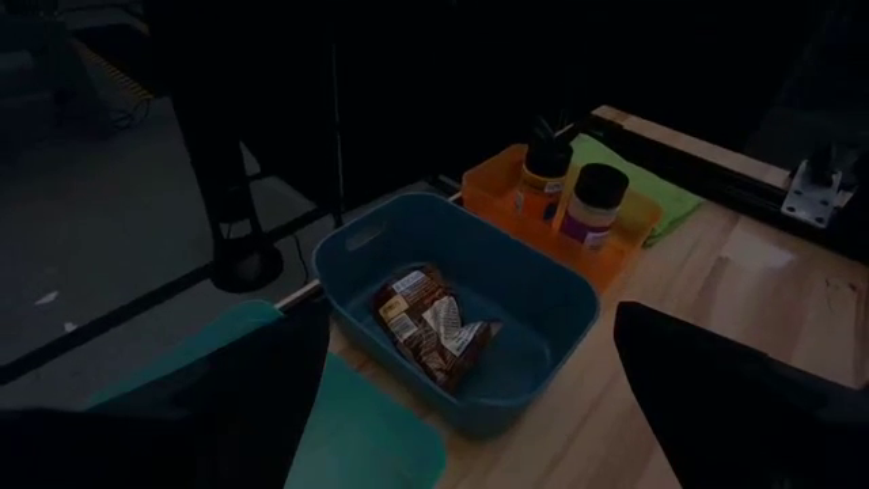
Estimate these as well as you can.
whats the distance gripper tips -> the brown packet
Roughly is fine. ~26 cm.
What's the horizontal offset of the blue bin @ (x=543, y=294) from the tool tip in this view? Roughly is fine. Right: 8 cm.
How much farther forward along the gripper's pointing direction is the blue bin than the fingertips? Roughly is fine. ~24 cm.
